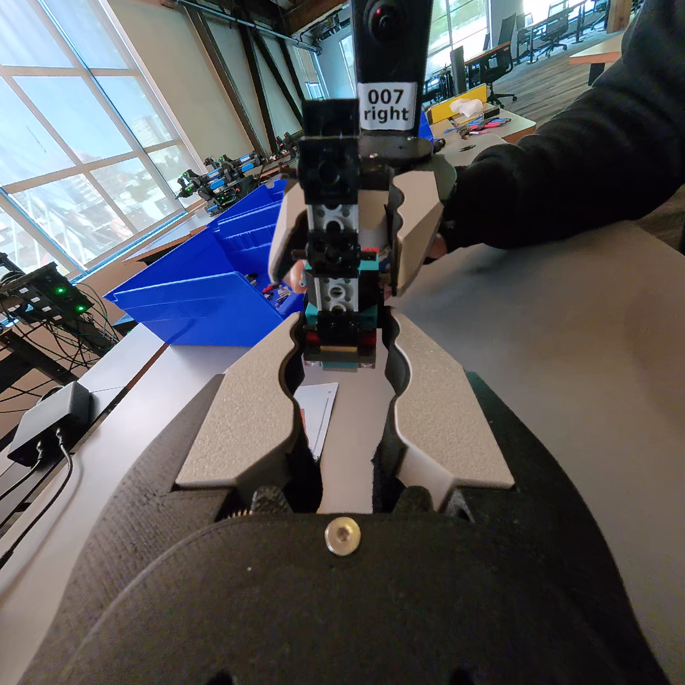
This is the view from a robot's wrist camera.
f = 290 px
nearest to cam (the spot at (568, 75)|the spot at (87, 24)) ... the spot at (87, 24)
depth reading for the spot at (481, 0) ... 5.00 m
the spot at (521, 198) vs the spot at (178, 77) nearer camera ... the spot at (521, 198)
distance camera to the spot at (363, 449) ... 0.20 m
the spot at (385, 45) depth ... 0.17 m
